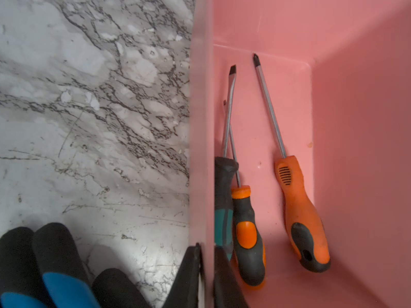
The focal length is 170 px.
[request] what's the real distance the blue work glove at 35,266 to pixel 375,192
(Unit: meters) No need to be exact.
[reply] Around 0.25 meters, point to point.
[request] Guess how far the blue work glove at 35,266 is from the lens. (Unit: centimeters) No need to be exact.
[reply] 11 centimeters from the camera.
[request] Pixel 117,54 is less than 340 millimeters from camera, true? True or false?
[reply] True
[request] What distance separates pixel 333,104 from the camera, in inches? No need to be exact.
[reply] Close to 7 inches.
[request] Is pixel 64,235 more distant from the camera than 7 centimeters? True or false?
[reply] True
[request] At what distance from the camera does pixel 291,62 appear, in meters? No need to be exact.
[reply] Pixel 291,62 sits about 0.18 meters away.
